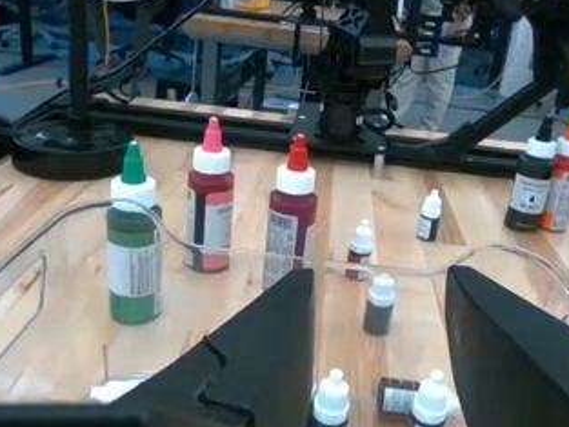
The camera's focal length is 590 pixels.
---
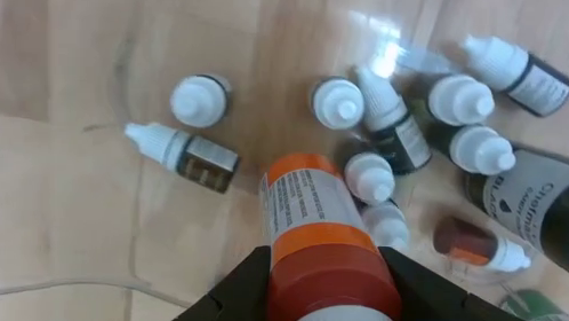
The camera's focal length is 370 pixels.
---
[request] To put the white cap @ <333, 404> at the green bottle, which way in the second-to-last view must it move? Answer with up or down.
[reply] up
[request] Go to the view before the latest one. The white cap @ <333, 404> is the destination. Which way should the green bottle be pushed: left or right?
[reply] right
